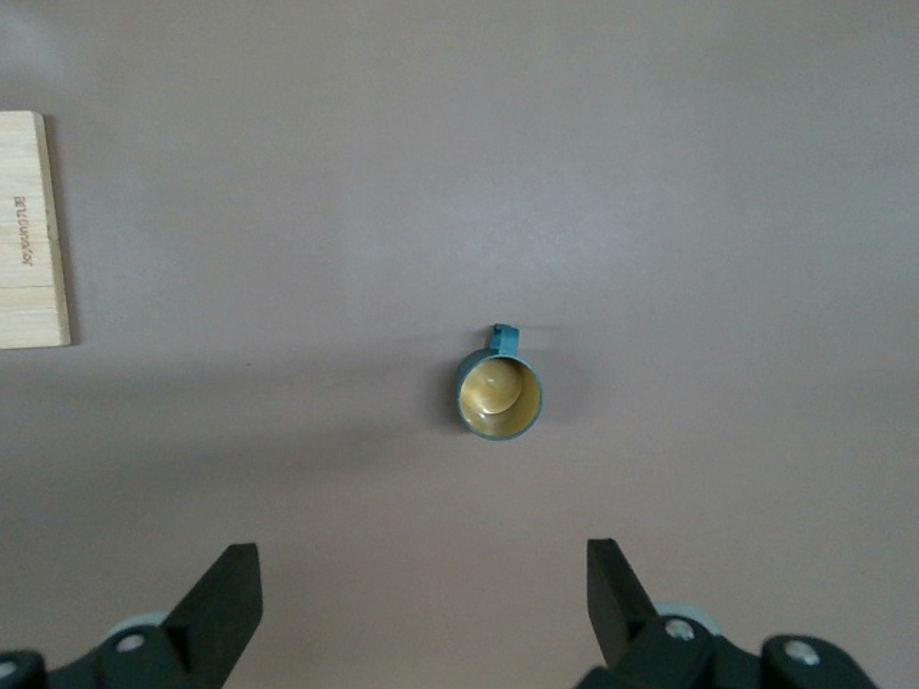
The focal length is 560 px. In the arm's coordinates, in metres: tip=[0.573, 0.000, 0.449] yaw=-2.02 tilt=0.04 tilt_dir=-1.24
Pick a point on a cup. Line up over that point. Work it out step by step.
Cup: pixel (498, 388)
Spot straight below the gripper: (438, 364)
Gap right in the picture ≈ 0.065 m
Gap up in the picture ≈ -0.027 m
Picture right, in the arm's axes = (cos(yaw), sin(yaw)) = (cos(-2.02), sin(-2.02)) = (-0.434, -0.901)
Picture up, in the arm's axes = (-sin(yaw), cos(yaw)) = (0.901, -0.434)
Move = gap right × picture right + gap up × picture up = 0.065 × (-0.434, -0.901) + (-0.027) × (0.901, -0.434) = (-0.053, -0.047) m
Goal = tip + move = (0.573, 0.000) + (-0.053, -0.047) = (0.520, -0.047) m
Length of the move = √((-0.053)² + (-0.047)²) = 0.071 m
Already lined up (within 0.02 m)? 0.071 ≥ 0.02, so no
